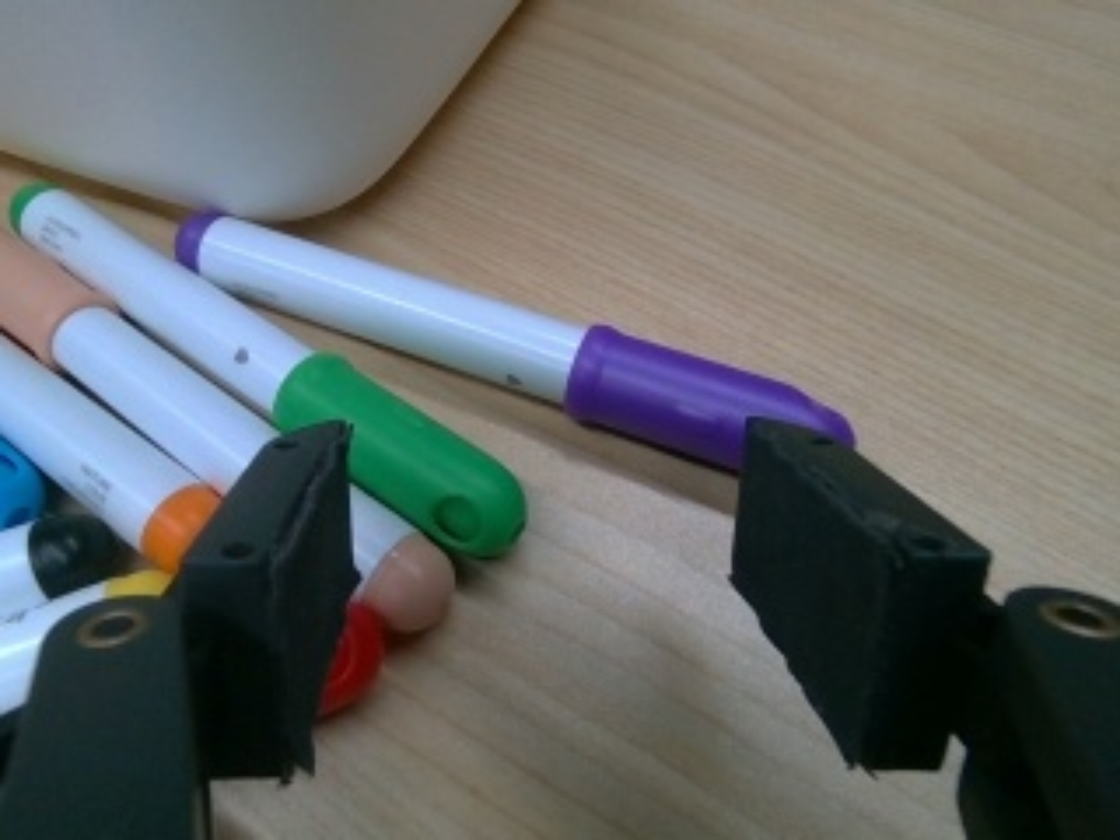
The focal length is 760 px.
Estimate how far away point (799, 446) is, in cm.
8.6
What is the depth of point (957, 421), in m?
0.137
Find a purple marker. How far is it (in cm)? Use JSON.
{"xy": [638, 390], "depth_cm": 12.9}
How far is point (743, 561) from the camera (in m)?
0.095
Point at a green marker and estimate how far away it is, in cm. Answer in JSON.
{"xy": [425, 470], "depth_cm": 12.2}
